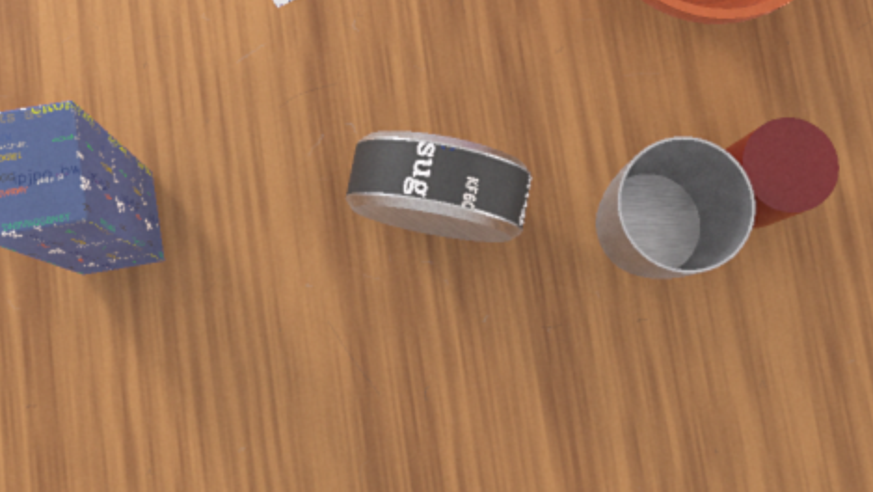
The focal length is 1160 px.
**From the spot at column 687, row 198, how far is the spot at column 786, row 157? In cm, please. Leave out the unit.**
6.4

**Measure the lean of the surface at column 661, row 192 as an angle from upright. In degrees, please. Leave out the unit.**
90

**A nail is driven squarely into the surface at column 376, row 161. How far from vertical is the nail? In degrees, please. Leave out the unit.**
47

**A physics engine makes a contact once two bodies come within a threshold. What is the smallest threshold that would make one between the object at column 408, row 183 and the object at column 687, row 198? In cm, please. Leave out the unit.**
3.7

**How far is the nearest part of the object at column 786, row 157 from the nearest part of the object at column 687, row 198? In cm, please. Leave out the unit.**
0.5

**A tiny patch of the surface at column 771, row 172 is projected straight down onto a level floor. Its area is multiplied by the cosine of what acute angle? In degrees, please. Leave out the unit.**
0

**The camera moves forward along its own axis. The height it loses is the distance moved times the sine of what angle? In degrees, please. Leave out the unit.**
83

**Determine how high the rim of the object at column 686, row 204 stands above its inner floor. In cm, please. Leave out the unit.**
7.2

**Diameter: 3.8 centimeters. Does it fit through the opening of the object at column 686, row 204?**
Yes.

